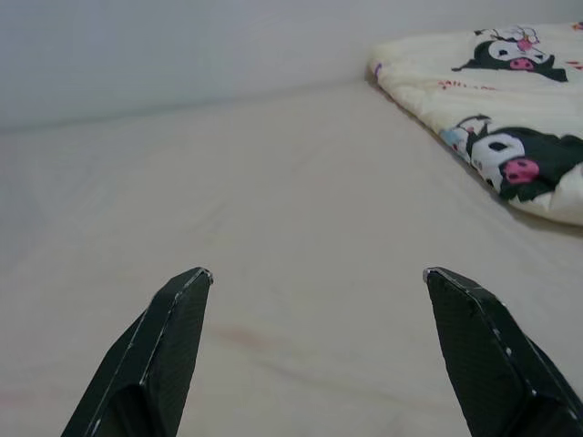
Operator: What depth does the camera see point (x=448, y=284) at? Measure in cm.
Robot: 9.9 cm
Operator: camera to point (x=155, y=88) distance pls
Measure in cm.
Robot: 82.7 cm
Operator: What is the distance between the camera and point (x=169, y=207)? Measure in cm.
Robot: 54.6 cm
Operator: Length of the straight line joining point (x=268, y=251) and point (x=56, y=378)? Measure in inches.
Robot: 9.6 in
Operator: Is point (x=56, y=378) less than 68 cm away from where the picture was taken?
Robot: yes
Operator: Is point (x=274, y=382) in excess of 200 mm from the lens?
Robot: yes
